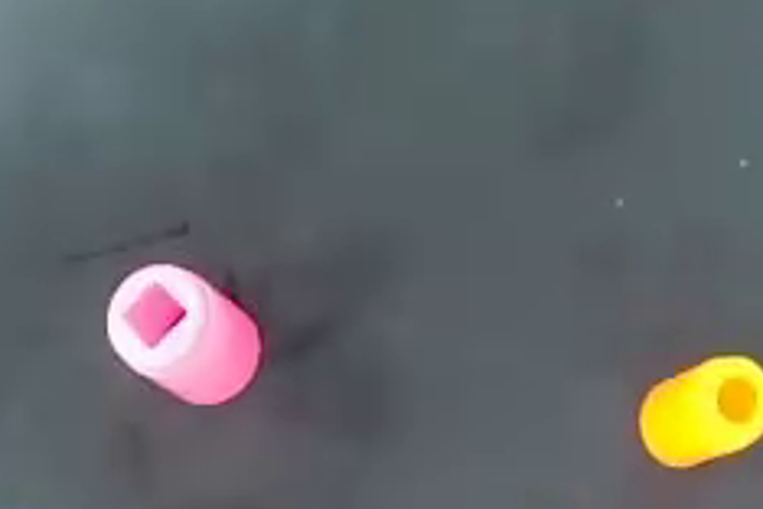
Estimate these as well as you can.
If this photo were rotated 90 degrees clockwise, would the orange cylinder at x=705, y=409 end up above or below the pink cylinder at x=177, y=327?
Answer: below
Suppose a straight sweep across the picture passes the orange cylinder at x=705, y=409 and then the pink cylinder at x=177, y=327. Does it end on the right or left side?
Answer: left
